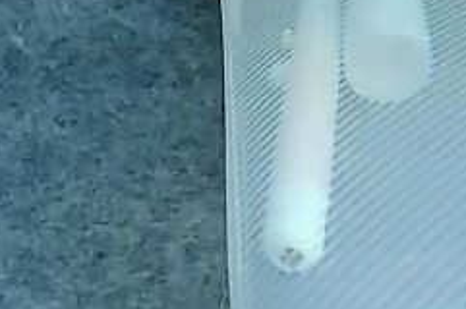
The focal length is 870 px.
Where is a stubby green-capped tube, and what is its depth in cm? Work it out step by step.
Pixel: (383, 18)
Edges: (350, 1), (420, 1)
Size in the image = 420 - 350 = 70 px
Real size ≈ 2.2 cm
Depth = focal length · real size / size in the image = 870 · 2.2 / 70 = 27.3 cm
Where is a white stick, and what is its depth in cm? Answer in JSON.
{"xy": [306, 112], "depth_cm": 25.4}
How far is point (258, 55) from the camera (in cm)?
27.5
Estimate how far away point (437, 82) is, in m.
0.25
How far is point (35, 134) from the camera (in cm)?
30.9
